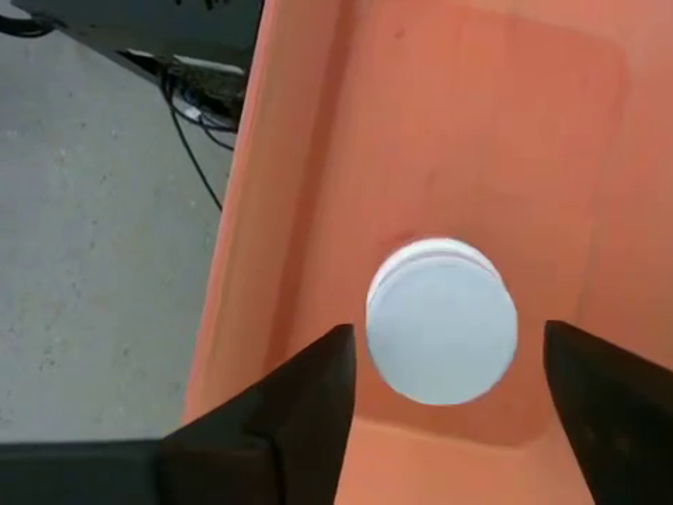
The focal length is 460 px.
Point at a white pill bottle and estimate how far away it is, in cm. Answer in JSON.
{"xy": [442, 321], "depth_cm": 10.4}
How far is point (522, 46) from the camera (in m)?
0.17
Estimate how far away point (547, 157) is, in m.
0.17
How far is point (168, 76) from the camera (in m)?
0.59
